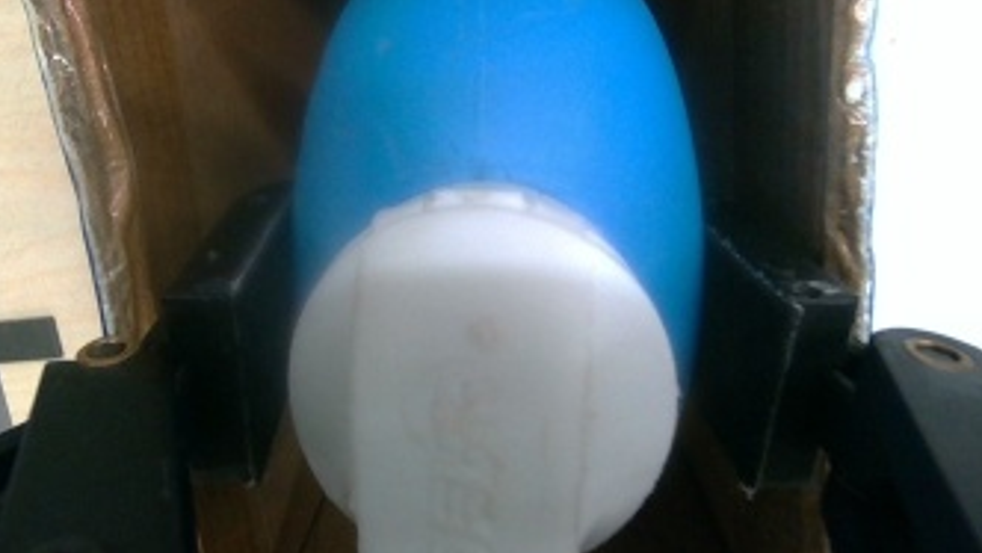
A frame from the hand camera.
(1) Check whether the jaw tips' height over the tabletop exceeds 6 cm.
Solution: yes
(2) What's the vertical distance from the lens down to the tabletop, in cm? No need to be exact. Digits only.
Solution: 24
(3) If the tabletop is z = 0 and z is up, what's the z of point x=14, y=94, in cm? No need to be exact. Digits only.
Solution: 0
